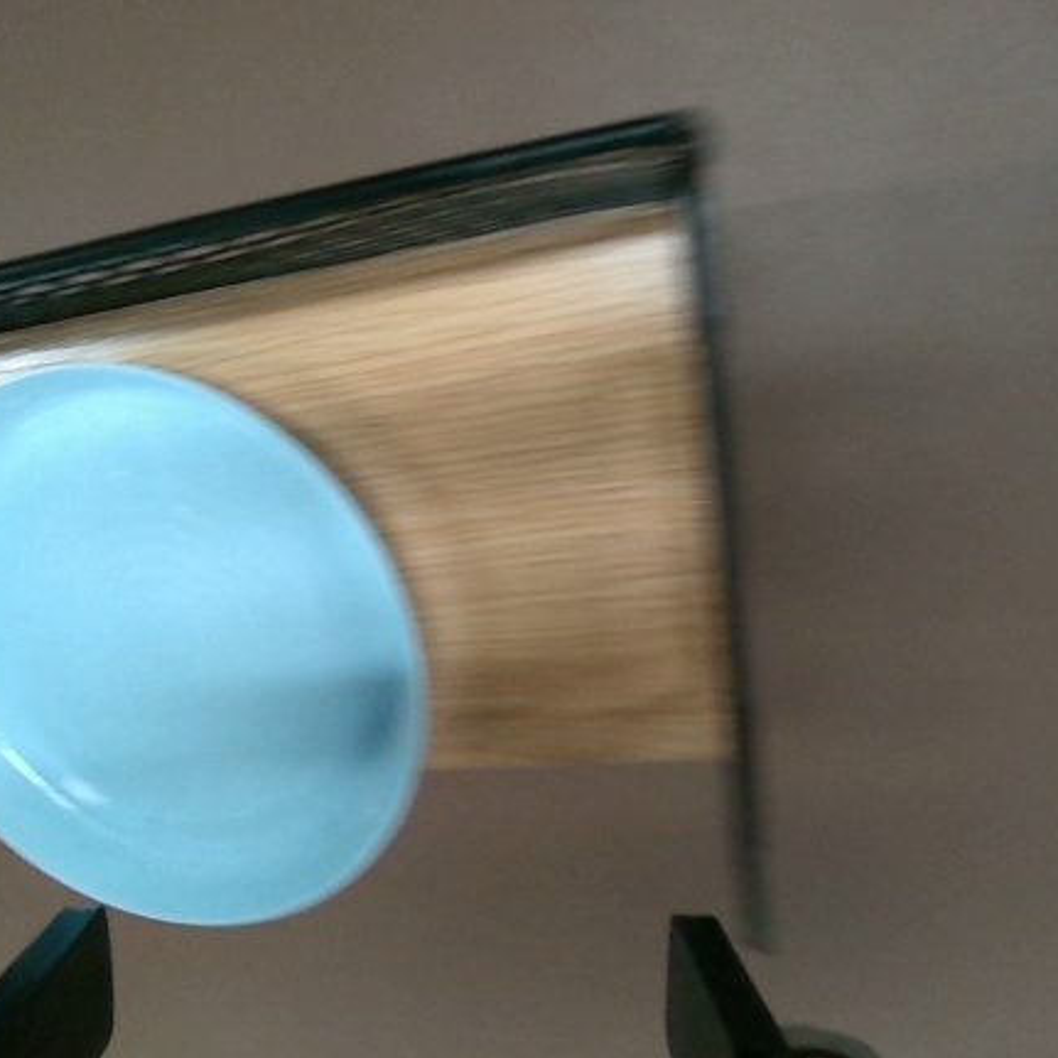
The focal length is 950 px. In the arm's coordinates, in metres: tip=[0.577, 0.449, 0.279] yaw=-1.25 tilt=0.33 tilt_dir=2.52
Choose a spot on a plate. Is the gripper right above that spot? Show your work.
Plate: at (148, 619)
Spot straight below the gripper: (537, 667)
Offset right in the image ≈ -0.130 m
Offset up in the image ≈ 0.004 m
Image right, in the arm's axes = (cos(yaw), sin(yaw)) = (cos(-1.25), sin(-1.25)) = (0.315, -0.949)
Image up, in the arm's axes = (-sin(yaw), cos(yaw)) = (0.949, 0.315)
Move = offset right × image right + offset up × image up = -0.130 × (0.315, -0.949) + 0.004 × (0.949, 0.315) = (-0.037, 0.125) m
New position = tip + move = (0.577, 0.449) + (-0.037, 0.125) = (0.540, 0.574) m
Distance to move = √((-0.037)² + 0.125²) = 0.130 m
Lined up (within 0.02 m)? 0.130 ≥ 0.02, so no
